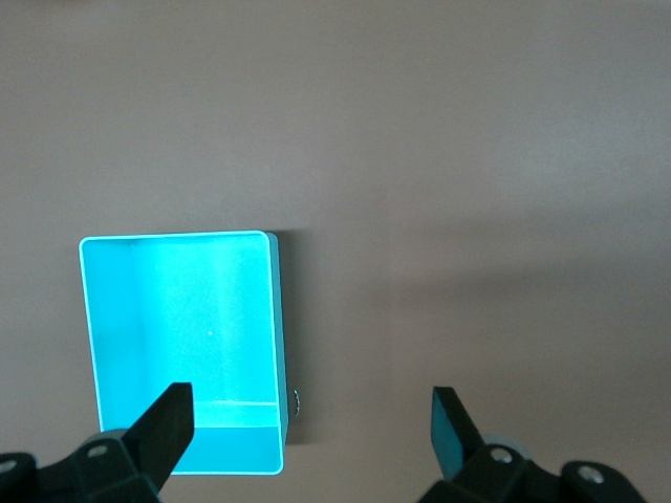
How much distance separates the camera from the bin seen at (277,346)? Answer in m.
0.543
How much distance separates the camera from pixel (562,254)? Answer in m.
0.584
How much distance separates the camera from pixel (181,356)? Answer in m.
0.623
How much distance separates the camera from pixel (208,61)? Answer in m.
0.570
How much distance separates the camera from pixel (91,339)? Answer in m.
0.523
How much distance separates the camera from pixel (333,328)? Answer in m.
0.609
